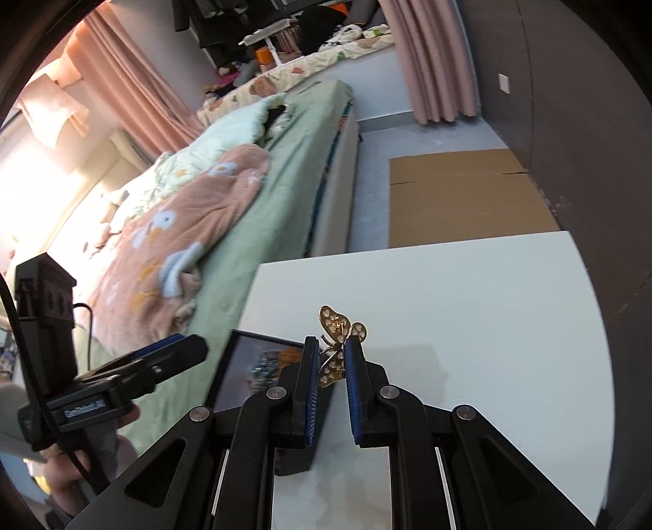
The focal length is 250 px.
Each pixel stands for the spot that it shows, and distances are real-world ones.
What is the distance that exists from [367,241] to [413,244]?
17.9 cm

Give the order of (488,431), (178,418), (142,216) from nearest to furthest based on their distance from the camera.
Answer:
(488,431) → (178,418) → (142,216)

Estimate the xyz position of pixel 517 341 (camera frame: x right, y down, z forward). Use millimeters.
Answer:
(176, 56, 183)

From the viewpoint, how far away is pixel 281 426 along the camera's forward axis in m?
0.064

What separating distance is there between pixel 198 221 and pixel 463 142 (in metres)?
1.331

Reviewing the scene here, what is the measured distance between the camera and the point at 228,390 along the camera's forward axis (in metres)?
0.233

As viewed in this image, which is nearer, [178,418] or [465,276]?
[465,276]

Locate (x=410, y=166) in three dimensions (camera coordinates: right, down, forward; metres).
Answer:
(0.396, -0.559, 1.103)

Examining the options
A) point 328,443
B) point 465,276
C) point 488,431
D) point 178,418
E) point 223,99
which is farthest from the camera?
point 223,99

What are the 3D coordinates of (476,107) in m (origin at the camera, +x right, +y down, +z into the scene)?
(0.891, -1.054, 1.057)

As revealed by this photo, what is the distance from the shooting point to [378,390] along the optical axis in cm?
7.6

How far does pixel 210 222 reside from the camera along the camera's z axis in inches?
18.80

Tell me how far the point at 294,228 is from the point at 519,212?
0.831 metres

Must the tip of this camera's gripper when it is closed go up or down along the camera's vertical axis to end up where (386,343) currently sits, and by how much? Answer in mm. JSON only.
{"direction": "down", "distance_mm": 25}

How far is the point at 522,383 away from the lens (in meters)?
0.161

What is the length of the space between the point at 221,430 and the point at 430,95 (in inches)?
61.92

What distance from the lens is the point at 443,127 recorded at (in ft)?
3.996

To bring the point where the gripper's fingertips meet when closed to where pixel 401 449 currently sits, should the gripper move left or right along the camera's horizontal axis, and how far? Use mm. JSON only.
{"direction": "right", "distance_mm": 17}

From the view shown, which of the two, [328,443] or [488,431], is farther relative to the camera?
[328,443]

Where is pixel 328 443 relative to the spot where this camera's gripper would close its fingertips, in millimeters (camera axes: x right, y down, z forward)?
(-2, 117, 73)

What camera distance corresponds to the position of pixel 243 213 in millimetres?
512

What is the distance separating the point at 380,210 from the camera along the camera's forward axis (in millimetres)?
1006

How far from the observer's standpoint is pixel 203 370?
310 mm

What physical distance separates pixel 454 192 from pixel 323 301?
0.890m

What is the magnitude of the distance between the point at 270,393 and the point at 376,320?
197 millimetres

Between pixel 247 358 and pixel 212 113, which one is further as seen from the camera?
pixel 212 113

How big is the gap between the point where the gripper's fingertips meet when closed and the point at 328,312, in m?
0.024
